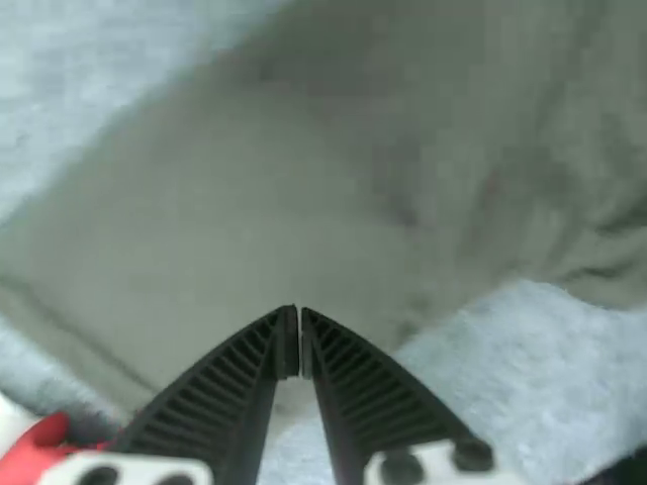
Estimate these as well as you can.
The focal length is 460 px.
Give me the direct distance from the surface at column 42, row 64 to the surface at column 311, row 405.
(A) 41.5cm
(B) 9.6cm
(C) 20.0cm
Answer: (C)
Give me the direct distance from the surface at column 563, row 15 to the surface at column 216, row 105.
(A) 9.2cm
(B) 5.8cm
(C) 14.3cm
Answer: (C)
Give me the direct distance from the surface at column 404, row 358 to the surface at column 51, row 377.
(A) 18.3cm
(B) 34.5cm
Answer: (A)
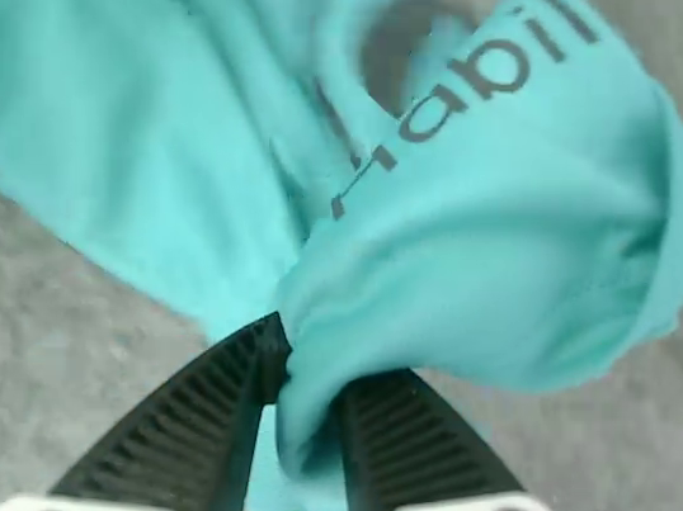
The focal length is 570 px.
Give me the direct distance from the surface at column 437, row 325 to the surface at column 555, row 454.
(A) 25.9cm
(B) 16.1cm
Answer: (B)
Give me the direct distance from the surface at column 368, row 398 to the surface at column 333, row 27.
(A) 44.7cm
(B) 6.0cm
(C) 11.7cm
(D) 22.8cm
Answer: (C)
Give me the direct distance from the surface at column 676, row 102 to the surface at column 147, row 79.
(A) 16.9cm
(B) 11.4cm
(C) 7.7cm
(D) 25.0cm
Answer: (A)
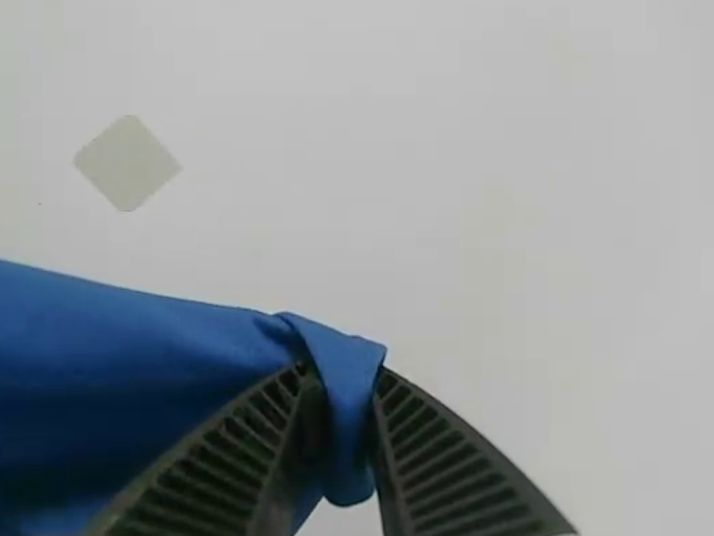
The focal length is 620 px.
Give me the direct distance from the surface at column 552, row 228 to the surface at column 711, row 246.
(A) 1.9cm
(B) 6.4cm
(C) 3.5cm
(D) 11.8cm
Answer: (D)
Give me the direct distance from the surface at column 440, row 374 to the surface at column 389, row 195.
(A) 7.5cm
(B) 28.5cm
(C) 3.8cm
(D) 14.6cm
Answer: (D)
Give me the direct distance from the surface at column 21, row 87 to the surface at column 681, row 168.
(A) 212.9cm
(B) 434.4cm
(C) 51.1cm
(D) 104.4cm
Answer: (C)
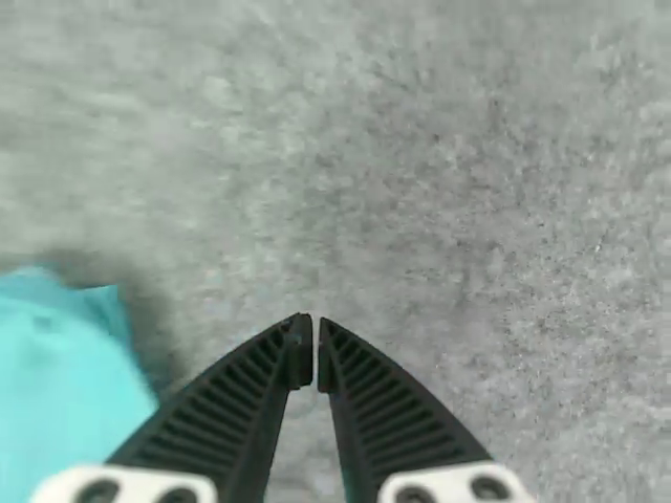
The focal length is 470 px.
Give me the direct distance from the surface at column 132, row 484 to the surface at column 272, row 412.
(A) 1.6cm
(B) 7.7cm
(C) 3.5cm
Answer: (C)
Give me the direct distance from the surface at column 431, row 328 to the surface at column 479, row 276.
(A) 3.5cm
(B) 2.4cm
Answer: (B)
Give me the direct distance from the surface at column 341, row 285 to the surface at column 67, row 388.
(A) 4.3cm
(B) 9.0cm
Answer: (B)
